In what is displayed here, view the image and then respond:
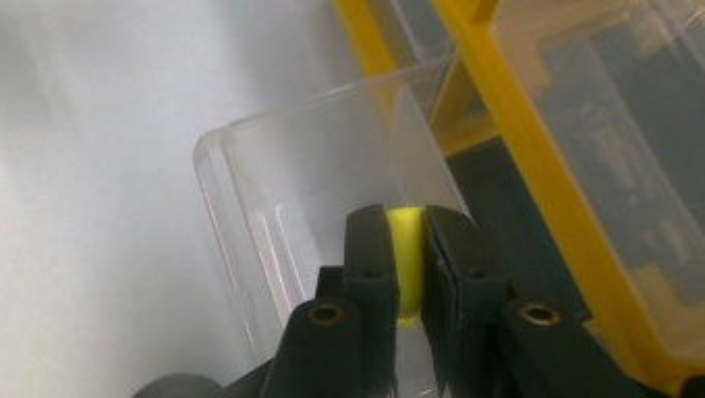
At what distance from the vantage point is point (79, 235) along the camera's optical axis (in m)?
0.244

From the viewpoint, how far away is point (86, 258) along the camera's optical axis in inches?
9.44

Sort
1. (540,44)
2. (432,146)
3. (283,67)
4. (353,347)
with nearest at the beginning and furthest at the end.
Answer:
(353,347)
(540,44)
(432,146)
(283,67)

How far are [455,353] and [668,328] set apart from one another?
0.077m

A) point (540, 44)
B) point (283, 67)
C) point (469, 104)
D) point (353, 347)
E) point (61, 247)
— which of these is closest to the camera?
point (353, 347)

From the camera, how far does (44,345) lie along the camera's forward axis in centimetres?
22.5

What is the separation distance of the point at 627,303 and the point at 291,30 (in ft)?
0.801

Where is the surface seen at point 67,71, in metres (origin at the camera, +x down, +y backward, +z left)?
(-0.076, -0.275, 0.170)

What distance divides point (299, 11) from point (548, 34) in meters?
0.198

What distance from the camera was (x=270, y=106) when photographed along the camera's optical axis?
0.887 ft

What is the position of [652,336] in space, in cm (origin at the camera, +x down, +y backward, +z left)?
(3.6, -11.4, -7.9)

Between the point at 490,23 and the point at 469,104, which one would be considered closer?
the point at 490,23

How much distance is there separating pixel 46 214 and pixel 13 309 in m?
0.051

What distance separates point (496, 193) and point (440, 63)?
0.102 metres

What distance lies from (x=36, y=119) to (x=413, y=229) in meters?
0.262

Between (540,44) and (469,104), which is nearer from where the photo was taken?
(540,44)

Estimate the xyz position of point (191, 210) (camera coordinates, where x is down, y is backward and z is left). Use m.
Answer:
(0.006, -0.249, 0.088)

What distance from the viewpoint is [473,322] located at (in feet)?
0.232

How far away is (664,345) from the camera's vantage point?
0.368 feet

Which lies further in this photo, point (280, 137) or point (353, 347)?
point (280, 137)

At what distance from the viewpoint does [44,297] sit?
0.763ft

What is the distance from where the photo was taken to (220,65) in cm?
27.9

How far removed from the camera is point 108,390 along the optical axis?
220 mm
